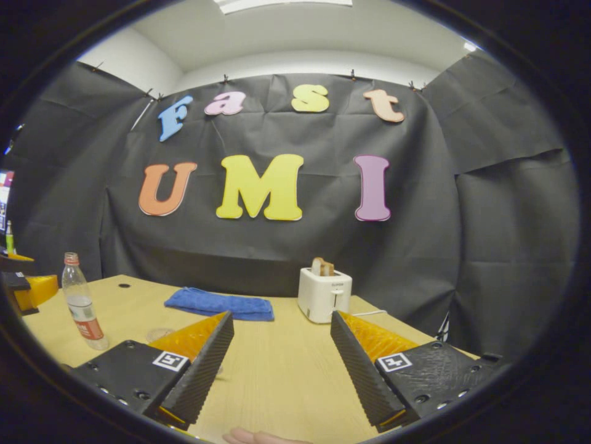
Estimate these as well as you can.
If I'm looking through this camera, how far away is the surface at (296,267)? No need to be exact. Reply in plain English.
Answer: The camera is separated from the surface at (296,267) by 0.81 m.
If I'm looking through this camera, how far away is the surface at (280,172)? No need to be exact. Reply in plain English.
Answer: The camera is separated from the surface at (280,172) by 0.84 m.
If I'm looking through this camera, how far away is the surface at (335,274)? No need to be exact. Reply in plain English.
Answer: The camera is separated from the surface at (335,274) by 0.68 m.
If I'm looking through this camera, how far away is the surface at (206,115)? No need to be exact. Reply in plain English.
Answer: The camera is separated from the surface at (206,115) by 0.89 m.
If I'm looking through this camera, how far away is the surface at (269,232)? No need to be exact. Reply in plain English.
Answer: The camera is separated from the surface at (269,232) by 0.82 m.
If I'm looking through this camera, how far away is the surface at (361,97)? No need to be exact. Reply in plain English.
Answer: The camera is separated from the surface at (361,97) by 0.85 m.
I'd like the distance from the camera to the surface at (187,316). No need to be exact. Reply in plain English.
Answer: From the lens, the surface at (187,316) is about 0.51 m away.
Measure the surface at (361,97) to the surface at (335,274), straight line. No need to be exact. Reply in plain English.
Answer: The vector from the surface at (361,97) to the surface at (335,274) has a length of 1.00 m.
